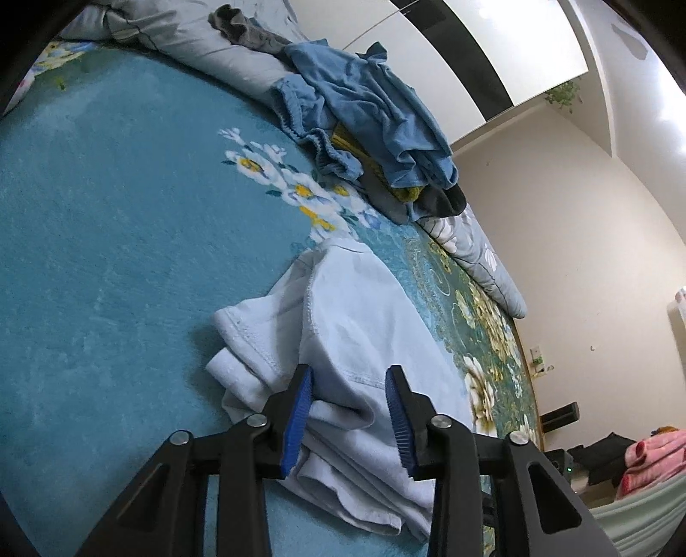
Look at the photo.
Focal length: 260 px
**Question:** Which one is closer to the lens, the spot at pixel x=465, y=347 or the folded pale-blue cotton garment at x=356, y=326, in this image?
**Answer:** The folded pale-blue cotton garment at x=356, y=326

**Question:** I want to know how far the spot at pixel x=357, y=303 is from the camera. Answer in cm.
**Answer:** ~18.0 centimetres

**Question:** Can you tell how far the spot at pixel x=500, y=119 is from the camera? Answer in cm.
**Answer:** ~233.2 centimetres

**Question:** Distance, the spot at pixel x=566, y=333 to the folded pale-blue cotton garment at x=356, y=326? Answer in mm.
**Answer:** ~2333 millimetres

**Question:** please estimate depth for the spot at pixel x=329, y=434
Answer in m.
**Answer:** ~0.117 metres

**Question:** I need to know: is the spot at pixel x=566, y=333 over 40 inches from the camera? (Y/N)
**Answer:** Y

